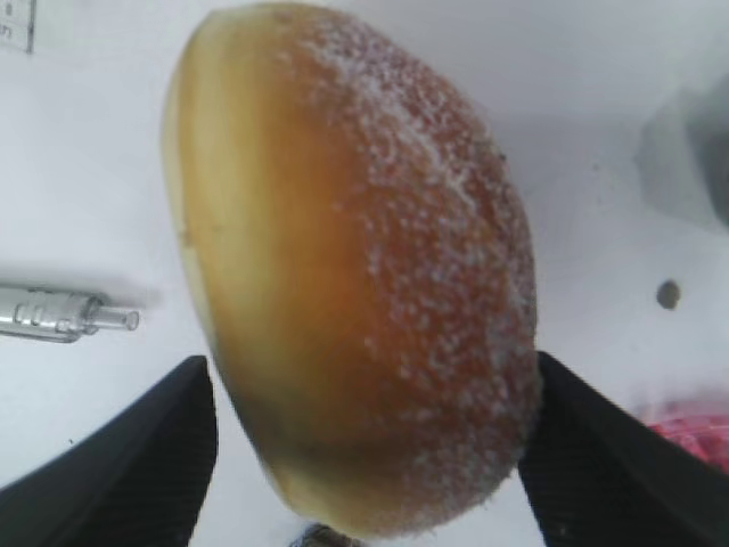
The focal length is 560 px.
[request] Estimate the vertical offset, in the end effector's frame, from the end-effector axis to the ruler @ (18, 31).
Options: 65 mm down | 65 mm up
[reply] 65 mm up
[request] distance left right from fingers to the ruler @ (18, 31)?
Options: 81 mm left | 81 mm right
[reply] 81 mm left
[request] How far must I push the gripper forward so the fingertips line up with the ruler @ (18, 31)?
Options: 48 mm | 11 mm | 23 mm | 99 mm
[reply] 48 mm
